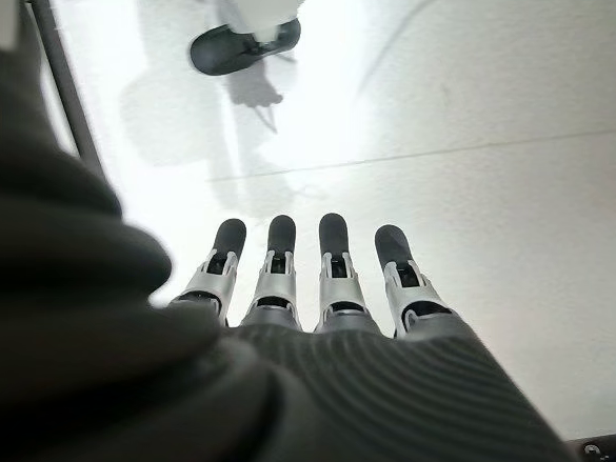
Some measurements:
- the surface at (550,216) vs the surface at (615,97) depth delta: 9 cm.
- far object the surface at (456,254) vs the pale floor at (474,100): The surface at (456,254).
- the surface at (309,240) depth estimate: 62 cm.
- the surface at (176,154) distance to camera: 54 cm.
